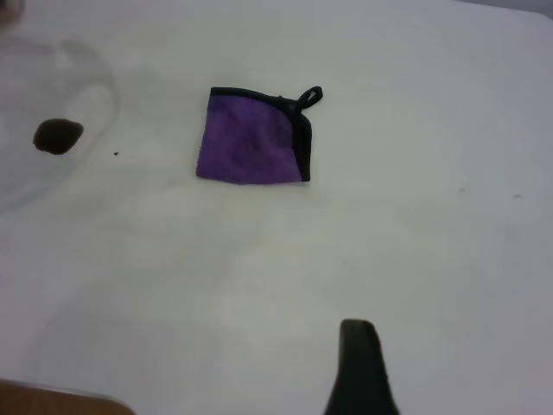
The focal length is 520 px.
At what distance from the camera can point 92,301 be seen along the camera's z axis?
1.590 feet

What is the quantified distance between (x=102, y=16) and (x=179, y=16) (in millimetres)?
97

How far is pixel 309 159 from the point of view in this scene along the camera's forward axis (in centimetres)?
57.4

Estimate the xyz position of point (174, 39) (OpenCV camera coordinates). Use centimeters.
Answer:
(-12.3, -21.8, 66.6)

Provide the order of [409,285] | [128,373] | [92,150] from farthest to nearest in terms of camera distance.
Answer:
[92,150]
[409,285]
[128,373]

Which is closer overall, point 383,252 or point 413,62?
point 383,252

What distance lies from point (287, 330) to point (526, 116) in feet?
1.281

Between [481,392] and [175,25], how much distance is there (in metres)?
0.546

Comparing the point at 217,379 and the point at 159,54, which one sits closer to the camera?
the point at 217,379

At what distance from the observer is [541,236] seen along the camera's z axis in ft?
1.778

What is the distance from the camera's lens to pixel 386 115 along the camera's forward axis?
2.028 ft

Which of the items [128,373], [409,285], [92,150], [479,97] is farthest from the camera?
[479,97]

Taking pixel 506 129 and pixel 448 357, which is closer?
pixel 448 357

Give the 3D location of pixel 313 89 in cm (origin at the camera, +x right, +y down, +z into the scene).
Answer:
(5.0, -14.7, 63.0)

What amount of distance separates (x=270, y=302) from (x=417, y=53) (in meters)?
0.387

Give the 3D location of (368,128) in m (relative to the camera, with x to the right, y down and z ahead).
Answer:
(0.111, -0.096, 0.607)

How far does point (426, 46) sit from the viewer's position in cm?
68.0

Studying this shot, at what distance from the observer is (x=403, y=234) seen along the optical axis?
53.6cm

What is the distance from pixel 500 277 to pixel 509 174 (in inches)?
5.10

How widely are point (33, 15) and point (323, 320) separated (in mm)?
533

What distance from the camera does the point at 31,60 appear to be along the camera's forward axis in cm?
63.5

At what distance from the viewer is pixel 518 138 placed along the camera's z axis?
60.8 cm

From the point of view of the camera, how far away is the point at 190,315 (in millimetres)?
482
